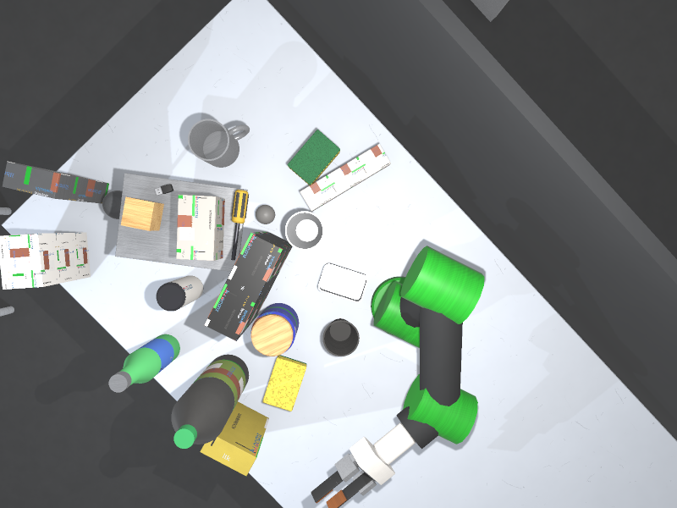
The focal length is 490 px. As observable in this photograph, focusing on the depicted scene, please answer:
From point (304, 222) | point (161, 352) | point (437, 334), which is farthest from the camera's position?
point (304, 222)

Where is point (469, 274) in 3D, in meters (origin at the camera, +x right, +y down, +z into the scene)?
(0.203, 0.032, 0.760)

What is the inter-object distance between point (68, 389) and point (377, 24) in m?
1.85

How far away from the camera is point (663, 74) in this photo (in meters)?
1.89

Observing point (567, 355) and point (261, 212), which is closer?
point (261, 212)

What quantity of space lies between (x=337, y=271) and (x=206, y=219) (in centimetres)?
30.7

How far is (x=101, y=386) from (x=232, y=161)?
1.37 m

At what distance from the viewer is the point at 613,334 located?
96.1cm

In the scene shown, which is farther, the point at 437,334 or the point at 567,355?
the point at 567,355

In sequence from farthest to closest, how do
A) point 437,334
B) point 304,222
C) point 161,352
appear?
point 304,222
point 161,352
point 437,334

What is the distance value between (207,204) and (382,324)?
0.37 meters

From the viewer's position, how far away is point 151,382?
6.298ft

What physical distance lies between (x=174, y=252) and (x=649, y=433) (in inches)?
41.59

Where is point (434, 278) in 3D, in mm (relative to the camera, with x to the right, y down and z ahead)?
(146, 37, 745)

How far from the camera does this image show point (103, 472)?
1.94m

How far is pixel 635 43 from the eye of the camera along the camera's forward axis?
1880 millimetres

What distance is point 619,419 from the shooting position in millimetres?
1050

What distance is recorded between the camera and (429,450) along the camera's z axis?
1046 millimetres

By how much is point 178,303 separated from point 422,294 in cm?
44.1

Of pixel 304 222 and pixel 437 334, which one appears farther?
pixel 304 222

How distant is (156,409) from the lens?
192.6 centimetres

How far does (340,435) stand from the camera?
104.1 centimetres

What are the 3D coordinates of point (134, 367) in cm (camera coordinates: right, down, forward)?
(-35.0, 19.5, 83.7)
